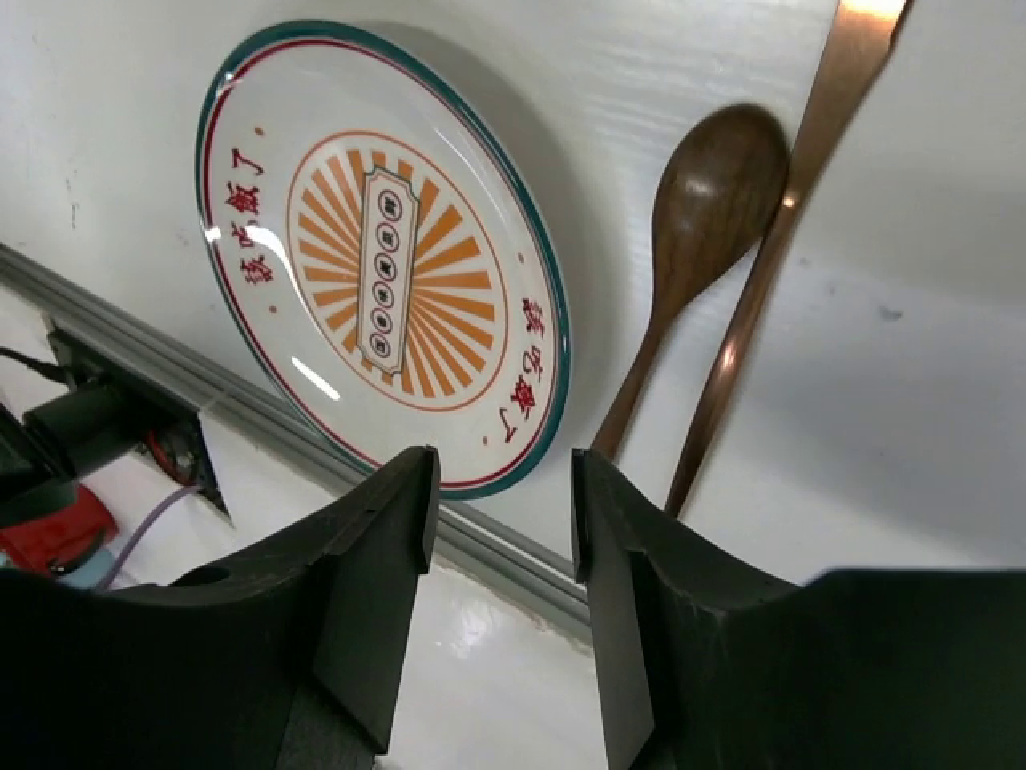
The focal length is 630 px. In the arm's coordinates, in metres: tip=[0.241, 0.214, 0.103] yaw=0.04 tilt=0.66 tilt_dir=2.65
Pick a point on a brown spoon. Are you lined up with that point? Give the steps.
Brown spoon: at (722, 185)
Where the gripper would land if it went straight down: (652, 328)
Error right in the image ≈ 0.017 m
Error up in the image ≈ 0.050 m
Image right, in the arm's axes = (cos(yaw), sin(yaw)) = (cos(0.04), sin(0.04)) = (0.999, 0.040)
Image up, in the arm's axes = (-sin(yaw), cos(yaw)) = (-0.040, 0.999)
Move = error right × image right + error up × image up = 0.017 × (0.999, 0.040) + 0.050 × (-0.040, 0.999) = (0.015, 0.051) m
Target = tip + move = (0.241, 0.214) + (0.015, 0.051) = (0.256, 0.265) m
Length of the move = √(0.015² + 0.051²) = 0.053 m
Lined up (within 0.02 m)? 0.053 ≥ 0.02, so no
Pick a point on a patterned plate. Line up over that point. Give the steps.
Patterned plate: at (387, 268)
Where the gripper would land if it went straight down: (652, 328)
Error right in the image ≈ -0.120 m
Error up in the image ≈ -0.005 m, ignoring height (the point only appears above the landing spot because of the viewpoint)
Image right, in the arm's axes = (cos(yaw), sin(yaw)) = (cos(0.04), sin(0.04)) = (0.999, 0.040)
Image up, in the arm's axes = (-sin(yaw), cos(yaw)) = (-0.040, 0.999)
Move = error right × image right + error up × image up = -0.120 × (0.999, 0.040) + (-0.005) × (-0.040, 0.999) = (-0.120, -0.010) m
Target = tip + move = (0.241, 0.214) + (-0.120, -0.010) = (0.121, 0.204) m
Length of the move = √((-0.120)² + (-0.010)²) = 0.120 m
Lined up already (within 0.02 m)? 0.120 ≥ 0.02, so no
